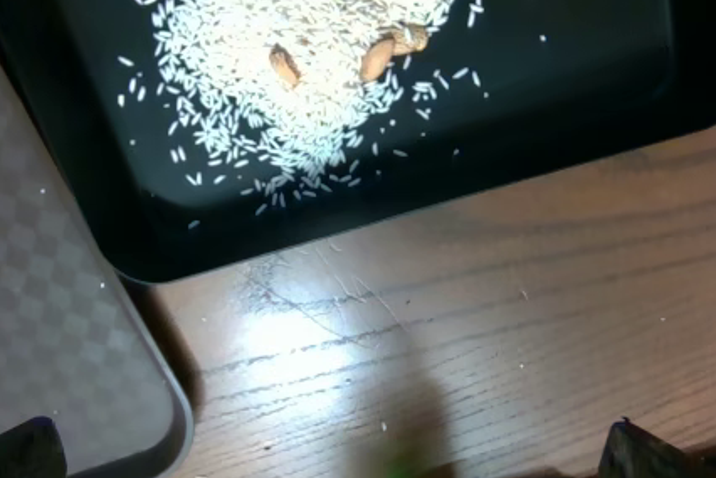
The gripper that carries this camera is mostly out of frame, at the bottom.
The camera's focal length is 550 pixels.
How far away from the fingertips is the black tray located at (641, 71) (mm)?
~235 mm.
